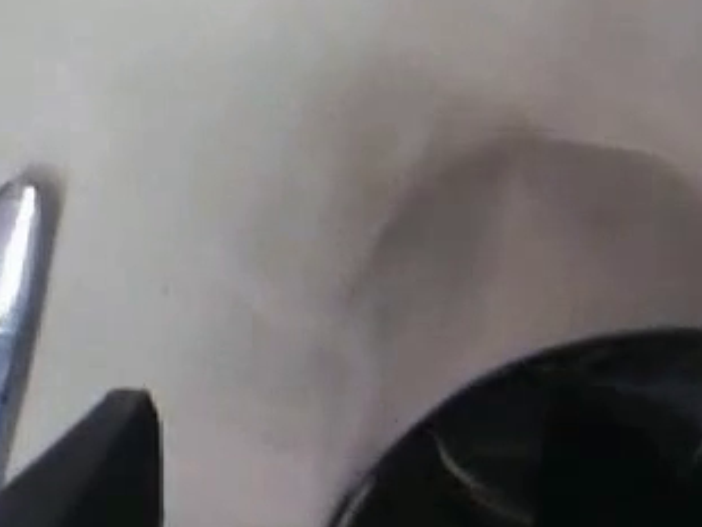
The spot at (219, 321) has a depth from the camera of 18 cm.
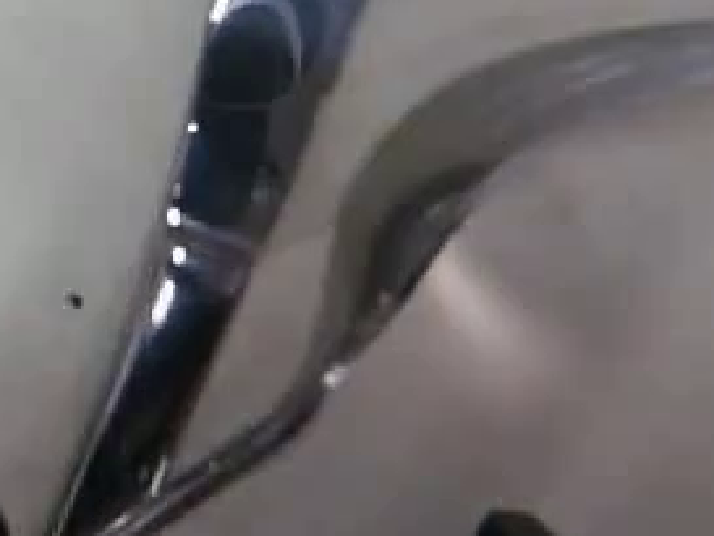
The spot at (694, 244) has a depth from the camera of 15 cm.
